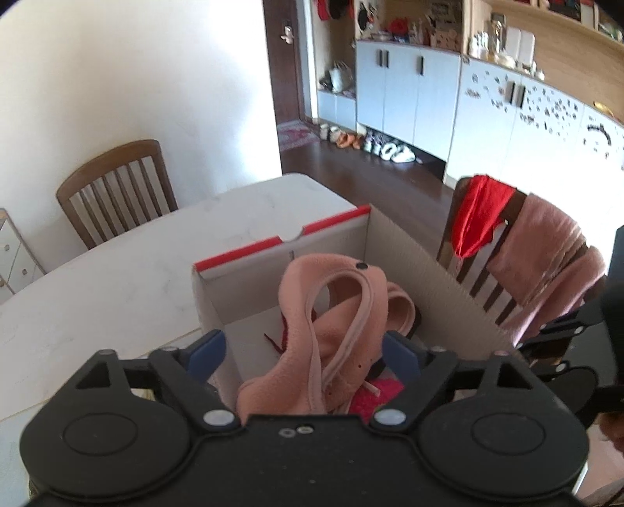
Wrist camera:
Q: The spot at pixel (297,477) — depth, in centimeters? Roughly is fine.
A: 4 centimeters
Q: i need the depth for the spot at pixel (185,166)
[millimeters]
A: 1112 millimeters
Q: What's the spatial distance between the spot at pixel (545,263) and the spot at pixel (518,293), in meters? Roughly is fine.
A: 0.10 meters
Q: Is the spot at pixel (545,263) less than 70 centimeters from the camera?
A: Yes
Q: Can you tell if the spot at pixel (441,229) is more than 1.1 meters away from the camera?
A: Yes
